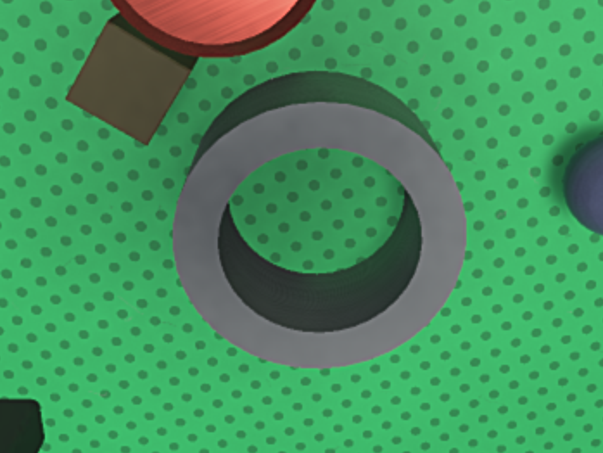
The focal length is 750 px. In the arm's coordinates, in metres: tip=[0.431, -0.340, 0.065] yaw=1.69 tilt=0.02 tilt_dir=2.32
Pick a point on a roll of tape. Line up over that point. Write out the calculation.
Roll of tape: pixel (339, 299)
Where the gripper would land: (328, 130)
Gap right in the image ≈ 0.006 m
Gap up in the image ≈ -0.081 m
Image right, in the arm's axes = (cos(yaw), sin(yaw)) = (cos(1.69), sin(1.69)) = (-0.119, 0.993)
Image up, in the arm's axes = (-sin(yaw), cos(yaw)) = (-0.993, -0.119)
Move = gap right · image right + gap up · image up = 0.006 · (-0.119, 0.993) + (-0.081) · (-0.993, -0.119) = (0.080, 0.016) m
Target = tip + move = (0.431, -0.340) + (0.080, 0.016) = (0.511, -0.324) m
Distance to move = √(0.080² + 0.016²) = 0.082 m
Lined up to begin with (within 0.02 m)? 0.082 ≥ 0.02, so no
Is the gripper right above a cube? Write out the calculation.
Cube: pixel (130, 80)
Where the gripper would land: (328, 130)
Gap right in the image ≈ -0.071 m
Gap up in the image ≈ 0.015 m
Image right, in the arm's axes = (cos(yaw), sin(yaw)) = (cos(1.69), sin(1.69)) = (-0.119, 0.993)
Image up, in the arm's axes = (-sin(yaw), cos(yaw)) = (-0.993, -0.119)
Move = gap right · image right + gap up · image up = -0.071 · (-0.119, 0.993) + 0.015 · (-0.993, -0.119) = (-0.006, -0.072) m
Target = tip + move = (0.431, -0.340) + (-0.006, -0.072) = (0.425, -0.412) m
Distance to move = √((-0.006)² + (-0.072)²) = 0.072 m
Lined up (within 0.02 m)? 0.072 ≥ 0.02, so no
